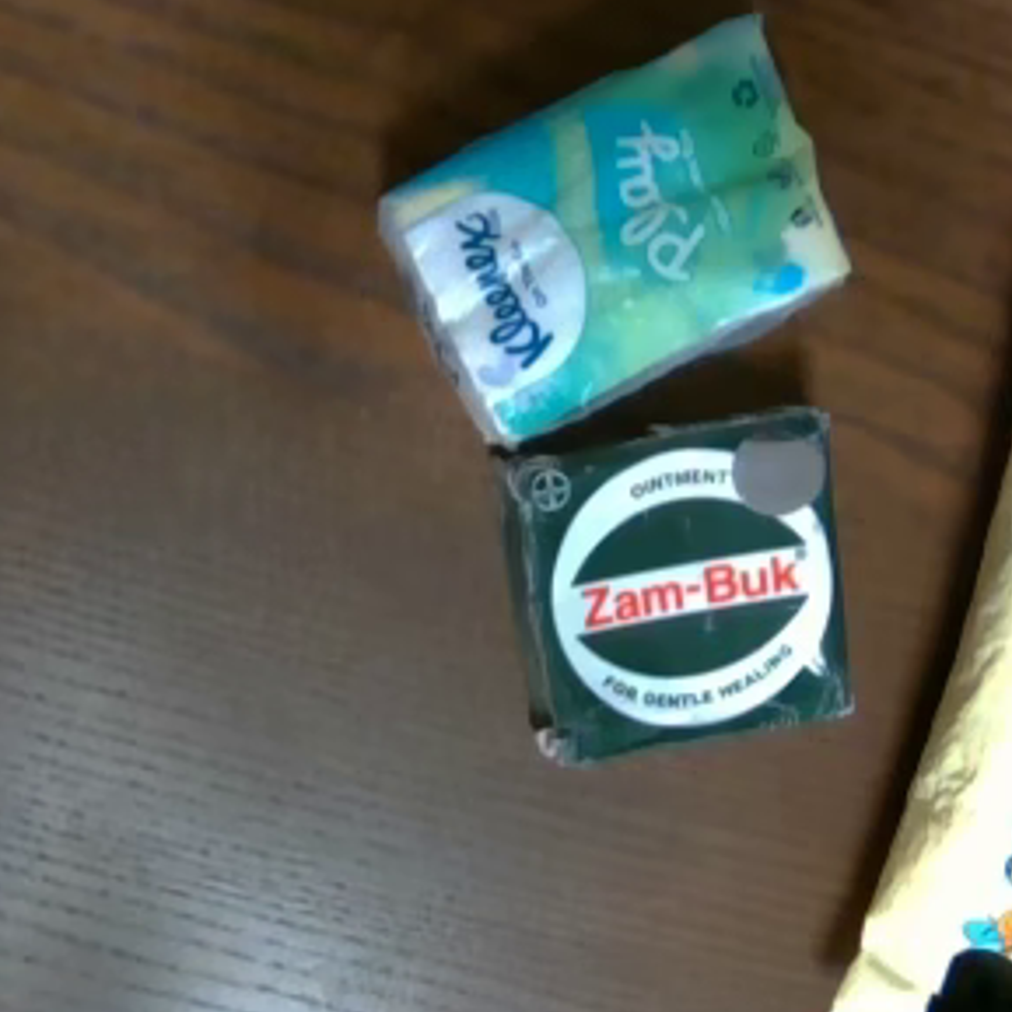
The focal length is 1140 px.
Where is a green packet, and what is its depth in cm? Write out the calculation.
Position in the image: (614, 236)
Endpoints: (429, 325), (809, 145)
Size in the image = √((809 - 429)² + (325 - 145)²) = 420 px
Real size ≈ 7.6 cm
Distance = focal length × real size / size in the image = 1140 × 7.6 / 420 = 20.6 cm
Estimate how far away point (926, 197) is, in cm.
23.5
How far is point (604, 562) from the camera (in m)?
0.223
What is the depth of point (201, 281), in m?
0.234
